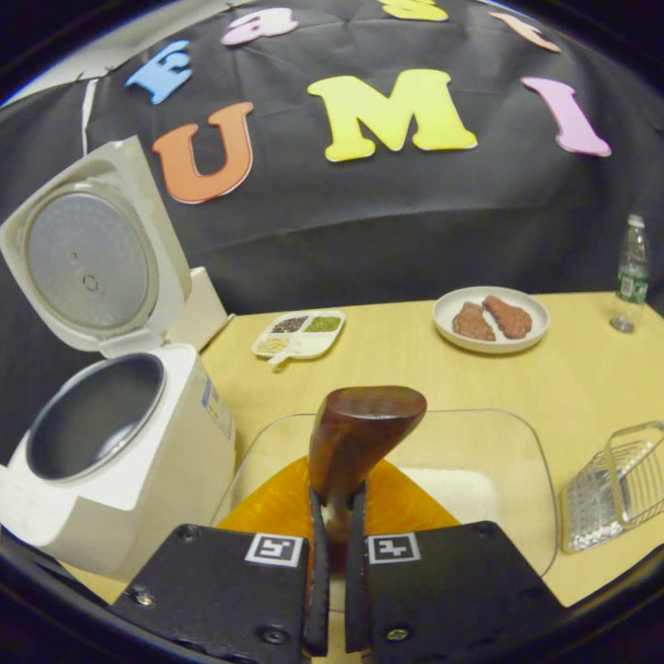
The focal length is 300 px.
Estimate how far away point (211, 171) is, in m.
0.607
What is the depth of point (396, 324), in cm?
53.5
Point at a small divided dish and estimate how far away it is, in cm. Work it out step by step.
Position in the image: (300, 335)
Opposite edges: (252, 346), (343, 325)
Span in the image = √((343 - 252)² + (346 - 325)²) = 93 px
Real span ≈ 17.9 cm
Depth = focal length · real span / span in the image = 300 · 17.9 / 93 = 57.7 cm
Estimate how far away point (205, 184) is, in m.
0.626
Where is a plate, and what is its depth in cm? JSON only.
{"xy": [447, 305], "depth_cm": 52.1}
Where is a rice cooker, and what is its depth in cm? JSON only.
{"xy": [115, 473], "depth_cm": 13.0}
